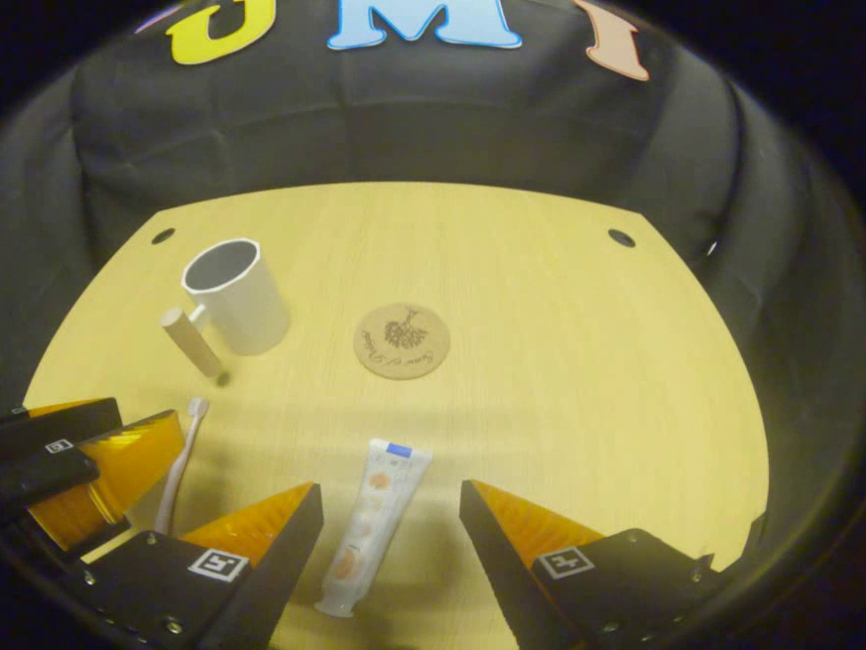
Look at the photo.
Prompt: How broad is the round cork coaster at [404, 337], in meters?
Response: 0.093 meters.

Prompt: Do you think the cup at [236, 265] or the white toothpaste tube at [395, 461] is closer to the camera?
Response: The white toothpaste tube.

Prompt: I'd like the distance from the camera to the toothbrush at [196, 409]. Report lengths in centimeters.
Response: 25.6 centimeters.

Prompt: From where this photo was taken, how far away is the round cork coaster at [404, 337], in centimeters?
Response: 31.5 centimeters.

